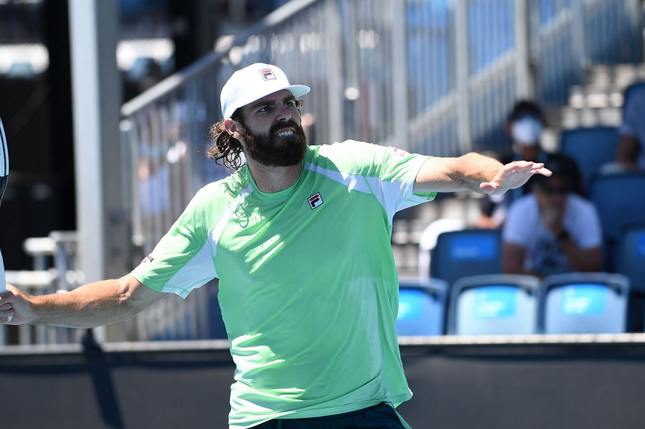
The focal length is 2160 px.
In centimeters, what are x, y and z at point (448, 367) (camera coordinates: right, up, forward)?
(67, -81, 1143)

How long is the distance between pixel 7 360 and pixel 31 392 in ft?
0.79

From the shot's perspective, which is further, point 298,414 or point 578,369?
point 578,369

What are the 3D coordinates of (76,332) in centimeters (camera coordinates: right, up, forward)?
(-183, -88, 1606)

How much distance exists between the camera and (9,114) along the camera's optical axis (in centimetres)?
2569

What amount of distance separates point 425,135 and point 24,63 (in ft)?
36.6

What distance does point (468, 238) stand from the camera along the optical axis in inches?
574

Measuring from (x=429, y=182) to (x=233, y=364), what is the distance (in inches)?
167

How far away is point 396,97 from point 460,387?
594 cm

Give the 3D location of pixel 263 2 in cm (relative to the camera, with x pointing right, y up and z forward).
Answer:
(-76, 274, 2780)

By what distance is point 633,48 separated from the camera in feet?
67.4

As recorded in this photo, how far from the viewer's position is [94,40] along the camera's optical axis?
14.1 meters

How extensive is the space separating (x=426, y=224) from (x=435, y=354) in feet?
17.9

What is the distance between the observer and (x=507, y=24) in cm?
1808

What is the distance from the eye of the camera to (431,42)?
1740 centimetres

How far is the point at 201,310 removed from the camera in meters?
15.3

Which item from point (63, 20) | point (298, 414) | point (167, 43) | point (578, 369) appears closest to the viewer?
point (298, 414)

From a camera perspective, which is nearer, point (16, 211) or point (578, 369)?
point (578, 369)

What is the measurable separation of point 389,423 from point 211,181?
314 inches

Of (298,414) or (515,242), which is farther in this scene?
(515,242)

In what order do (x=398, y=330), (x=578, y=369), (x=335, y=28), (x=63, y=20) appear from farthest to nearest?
(x=63, y=20)
(x=335, y=28)
(x=398, y=330)
(x=578, y=369)

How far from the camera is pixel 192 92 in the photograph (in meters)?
15.5

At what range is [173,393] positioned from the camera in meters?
11.9
